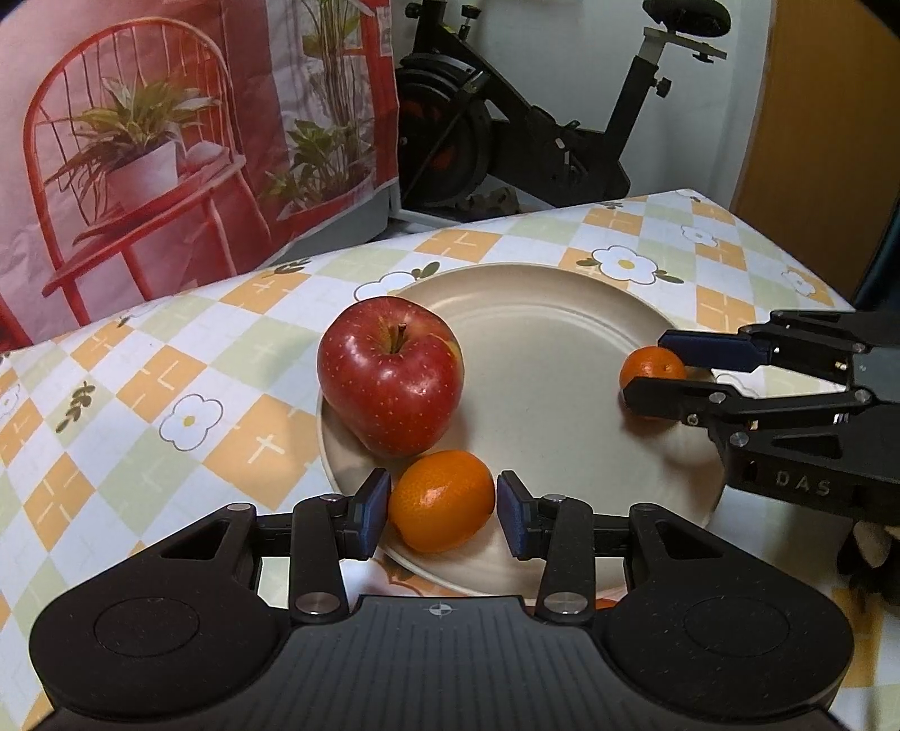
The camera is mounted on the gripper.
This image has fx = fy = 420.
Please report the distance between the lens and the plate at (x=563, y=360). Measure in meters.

0.23 meters

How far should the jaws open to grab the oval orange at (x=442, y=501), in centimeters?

4 centimeters

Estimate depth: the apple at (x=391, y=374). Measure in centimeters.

16 centimeters

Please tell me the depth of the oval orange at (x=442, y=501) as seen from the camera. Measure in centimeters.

13 centimeters

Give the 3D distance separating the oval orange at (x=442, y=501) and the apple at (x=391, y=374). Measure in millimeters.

51 millimeters

